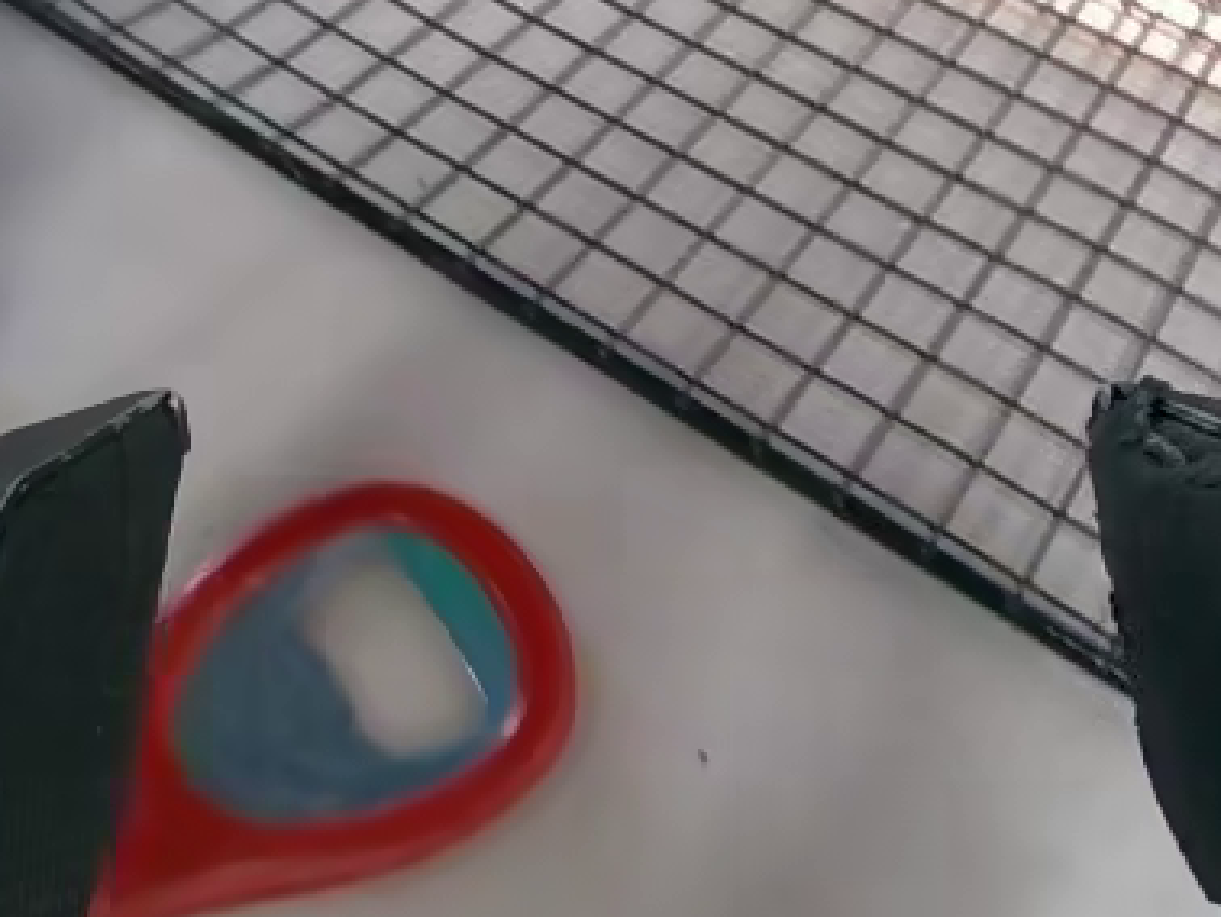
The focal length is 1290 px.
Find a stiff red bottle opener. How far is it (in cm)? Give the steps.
Pixel: (260, 799)
Edges: (260, 531), (352, 881)
Size in the image = √((352 − 260)² + (881 − 531)²) = 362 px
Real size ≈ 4.4 cm
Depth = focal length × real size ÷ size in the image = 1290 × 4.4 ÷ 362 = 15.7 cm
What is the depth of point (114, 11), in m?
0.221
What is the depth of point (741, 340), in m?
0.191
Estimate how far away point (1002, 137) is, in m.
0.222
